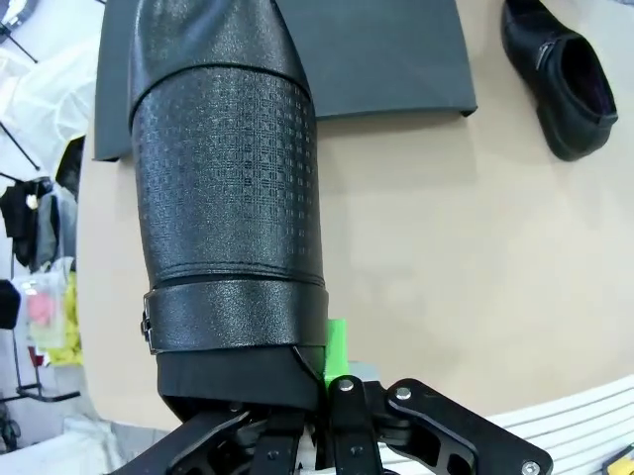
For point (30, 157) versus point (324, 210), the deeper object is point (30, 157).
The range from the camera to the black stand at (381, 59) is 32.5 centimeters.
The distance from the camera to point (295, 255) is 11.4 centimeters.
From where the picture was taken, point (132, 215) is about 42.4 centimeters away.
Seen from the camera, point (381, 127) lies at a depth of 39.4 centimeters.
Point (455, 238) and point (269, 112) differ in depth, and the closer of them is point (269, 112).
